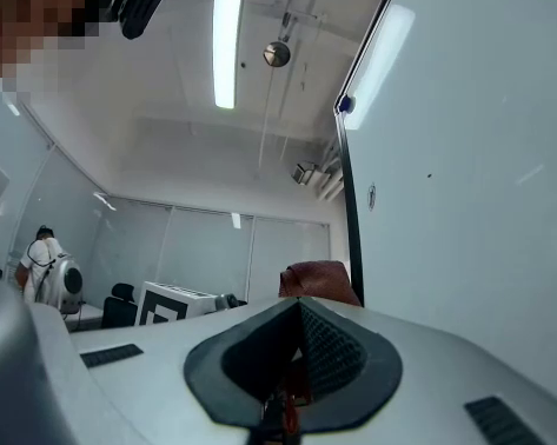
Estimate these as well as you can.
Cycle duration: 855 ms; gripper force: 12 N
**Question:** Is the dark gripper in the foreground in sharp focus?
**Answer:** No, the gripper in the foreground appears somewhat blurred.

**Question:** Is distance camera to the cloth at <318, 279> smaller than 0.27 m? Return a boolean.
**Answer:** True

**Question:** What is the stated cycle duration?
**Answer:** The stated cycle duration is 855 ms.

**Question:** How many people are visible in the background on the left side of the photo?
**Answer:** One person is visible in the background on the left side.

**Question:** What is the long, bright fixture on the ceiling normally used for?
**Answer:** Lighting the room.

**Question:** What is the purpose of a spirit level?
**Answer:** A spirit level is used to check whether a surface is horizontal or vertical.

